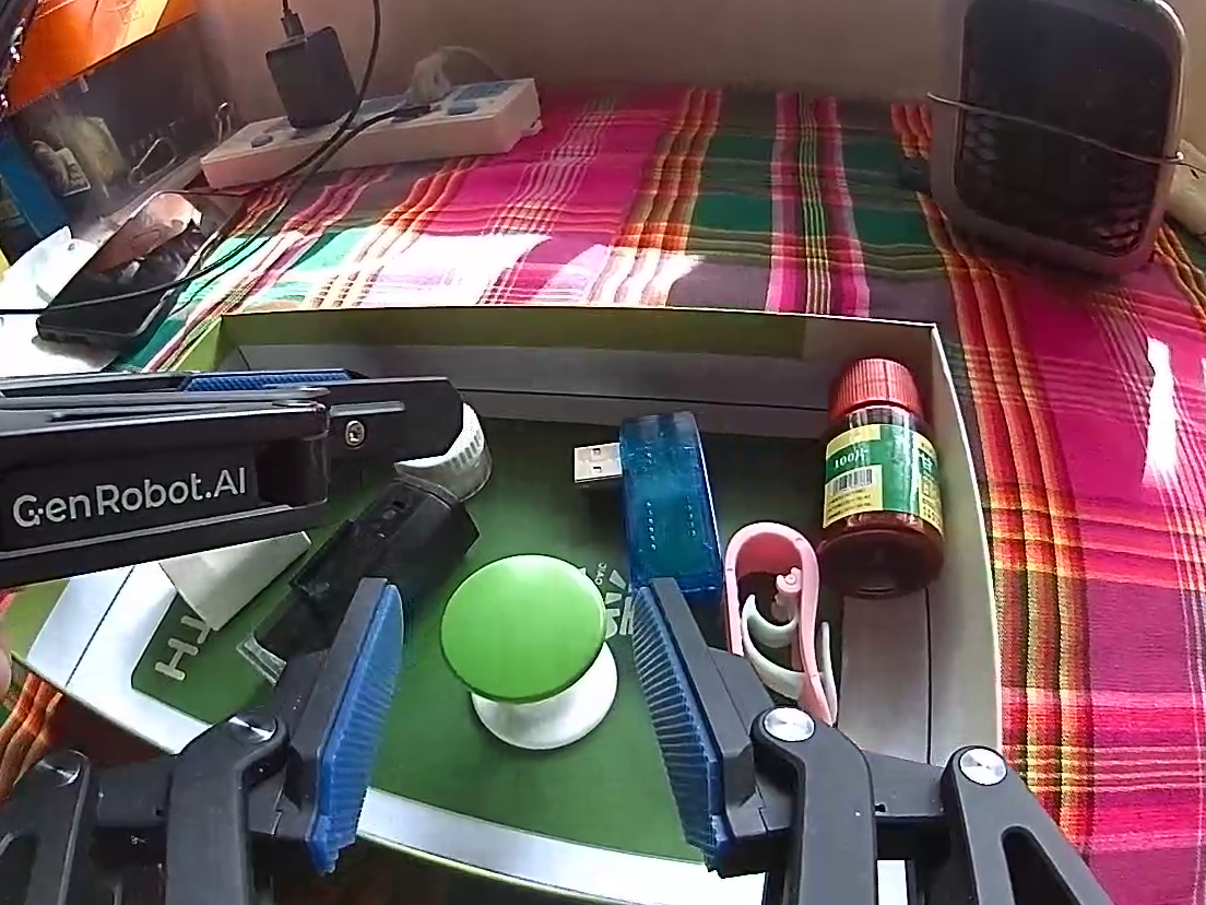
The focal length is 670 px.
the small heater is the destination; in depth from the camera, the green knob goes farther
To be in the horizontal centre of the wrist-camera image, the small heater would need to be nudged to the left.
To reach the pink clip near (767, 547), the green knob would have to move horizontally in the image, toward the right.
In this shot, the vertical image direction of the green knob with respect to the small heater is down.
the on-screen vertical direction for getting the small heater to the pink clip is down
